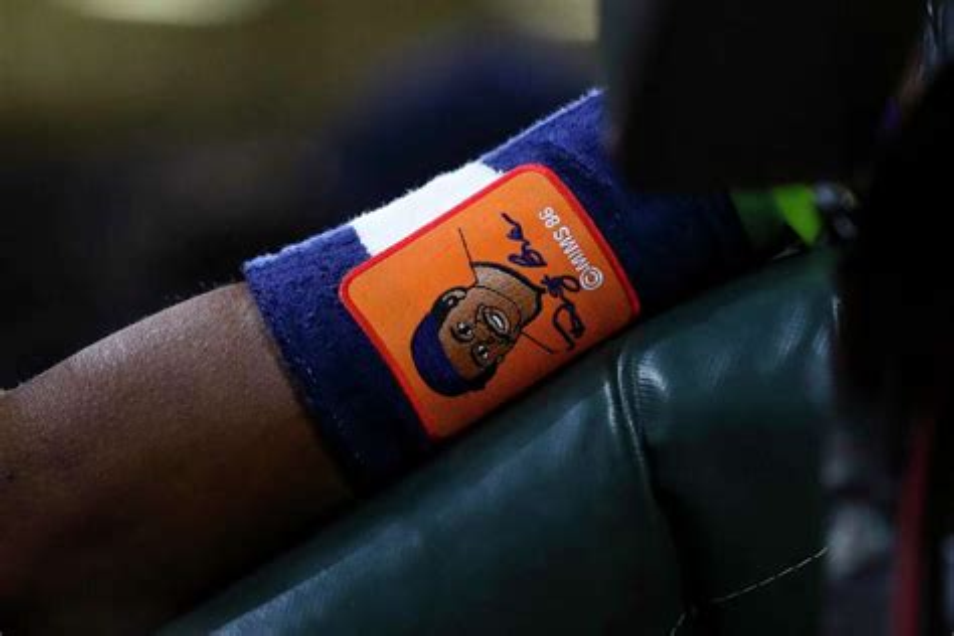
- Work out how long the terry cloth wristband @ (484, 286) is.
(A) 9.3 inches (B) 5.3 inches (C) 3.0 inches (D) 1.7 inches
- B
- gripper aperture needed for the orange sticker on wristband @ (490, 298)?
(A) 2.7 inches (B) 3.8 inches
- A
- Estimate the distance between the camera and the orange sticker on wristband @ (490, 298).
(A) 20.8 inches (B) 10.6 inches
- A
